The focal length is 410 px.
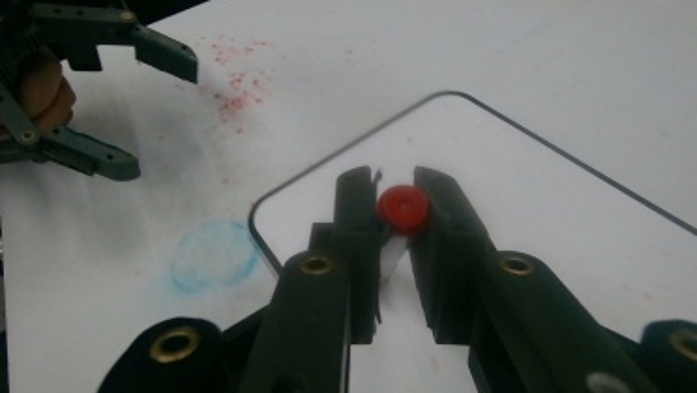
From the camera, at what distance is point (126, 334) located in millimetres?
197

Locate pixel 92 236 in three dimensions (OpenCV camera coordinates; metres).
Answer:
(-0.149, 0.023, 0.241)

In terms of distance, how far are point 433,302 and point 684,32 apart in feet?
1.043

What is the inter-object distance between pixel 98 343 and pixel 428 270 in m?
0.184

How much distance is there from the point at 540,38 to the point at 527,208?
0.163 m

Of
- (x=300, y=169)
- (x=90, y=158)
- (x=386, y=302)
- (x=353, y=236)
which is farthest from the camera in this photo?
(x=300, y=169)

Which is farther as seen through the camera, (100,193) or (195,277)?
(100,193)

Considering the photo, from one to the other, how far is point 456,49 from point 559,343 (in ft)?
0.933

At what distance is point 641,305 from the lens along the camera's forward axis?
163mm

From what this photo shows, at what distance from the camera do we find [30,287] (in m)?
0.225

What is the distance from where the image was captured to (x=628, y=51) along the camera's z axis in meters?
0.269

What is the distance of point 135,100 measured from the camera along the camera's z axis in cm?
32.4

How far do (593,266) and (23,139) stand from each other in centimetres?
26.7

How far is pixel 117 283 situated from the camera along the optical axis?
21.7 cm

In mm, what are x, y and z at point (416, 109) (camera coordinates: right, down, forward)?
(44, -56, 260)

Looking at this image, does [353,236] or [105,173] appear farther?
[105,173]

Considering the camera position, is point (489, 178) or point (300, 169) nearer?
point (489, 178)

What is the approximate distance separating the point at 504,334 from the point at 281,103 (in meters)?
0.255

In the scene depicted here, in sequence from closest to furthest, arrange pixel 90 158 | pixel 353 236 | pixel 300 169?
pixel 353 236
pixel 90 158
pixel 300 169

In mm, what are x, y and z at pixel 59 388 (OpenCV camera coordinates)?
(-129, 86, 186)

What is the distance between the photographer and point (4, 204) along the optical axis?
0.271m

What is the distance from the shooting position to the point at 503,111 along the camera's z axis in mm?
251

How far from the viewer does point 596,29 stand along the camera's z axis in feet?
0.952
